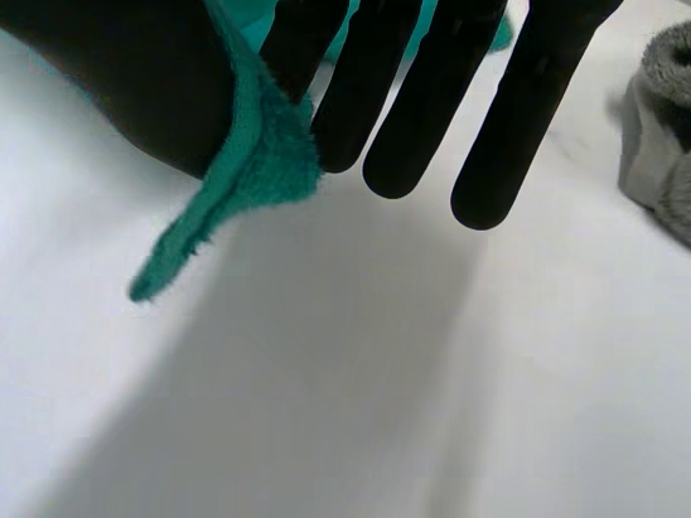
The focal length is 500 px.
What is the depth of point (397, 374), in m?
0.171
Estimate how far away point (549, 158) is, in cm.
27.4
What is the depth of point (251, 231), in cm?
18.9
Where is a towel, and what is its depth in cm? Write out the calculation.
Position in the image: (677, 159)
Edges: (677, 25), (677, 237)
Size in pixels = 237 - 25 = 212 px
Real size ≈ 11.5 cm
Distance = focal length · real size / size in pixels = 500 · 11.5 / 212 = 27.1 cm
